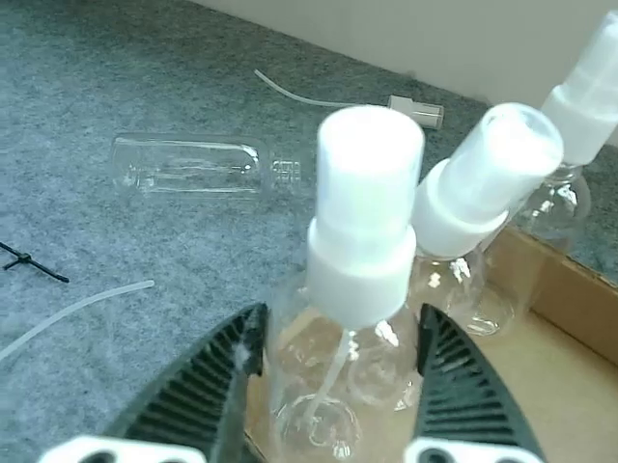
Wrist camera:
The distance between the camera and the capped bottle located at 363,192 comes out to 3.0 inches.
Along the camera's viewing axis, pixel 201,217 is 10.6 inches out.
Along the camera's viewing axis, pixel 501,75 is 13.5 inches out.
